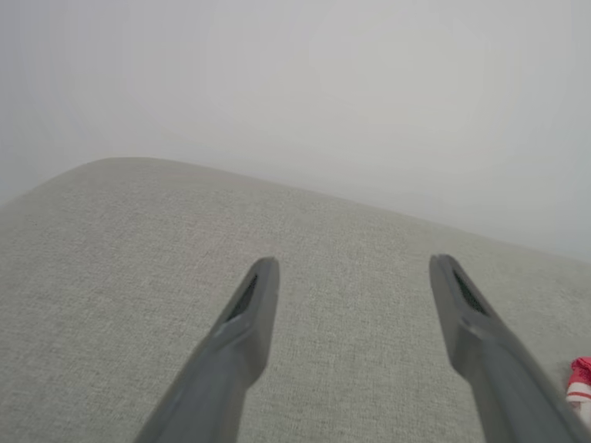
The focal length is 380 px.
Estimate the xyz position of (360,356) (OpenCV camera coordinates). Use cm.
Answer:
(4.3, 8.8, 24.8)

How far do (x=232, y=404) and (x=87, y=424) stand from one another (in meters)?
0.17

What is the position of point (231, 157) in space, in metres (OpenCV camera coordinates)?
(-0.102, -0.106, 0.641)

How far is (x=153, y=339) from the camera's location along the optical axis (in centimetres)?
24.8

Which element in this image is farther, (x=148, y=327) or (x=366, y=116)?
(x=366, y=116)

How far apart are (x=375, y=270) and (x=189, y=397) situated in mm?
276

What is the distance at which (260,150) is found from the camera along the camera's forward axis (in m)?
0.62

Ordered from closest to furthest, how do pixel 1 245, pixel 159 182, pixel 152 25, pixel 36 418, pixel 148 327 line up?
1. pixel 36 418
2. pixel 148 327
3. pixel 1 245
4. pixel 159 182
5. pixel 152 25

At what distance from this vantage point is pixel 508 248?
0.40 meters

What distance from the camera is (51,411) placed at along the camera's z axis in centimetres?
20.7

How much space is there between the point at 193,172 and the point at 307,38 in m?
0.24

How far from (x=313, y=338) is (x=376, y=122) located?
0.40 metres

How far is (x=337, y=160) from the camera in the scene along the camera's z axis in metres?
0.61

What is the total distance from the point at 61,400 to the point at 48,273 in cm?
11.3

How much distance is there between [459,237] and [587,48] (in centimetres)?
34.0

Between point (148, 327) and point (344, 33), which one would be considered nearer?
point (148, 327)

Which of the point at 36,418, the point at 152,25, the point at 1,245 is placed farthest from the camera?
the point at 152,25

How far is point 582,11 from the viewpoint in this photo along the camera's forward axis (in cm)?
43.1

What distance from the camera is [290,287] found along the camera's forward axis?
298 mm

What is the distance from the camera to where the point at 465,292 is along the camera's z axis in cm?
8.2

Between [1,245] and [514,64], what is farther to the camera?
[514,64]

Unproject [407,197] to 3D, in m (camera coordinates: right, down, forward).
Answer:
(0.187, -0.041, 0.615)

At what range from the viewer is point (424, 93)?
1.730 feet
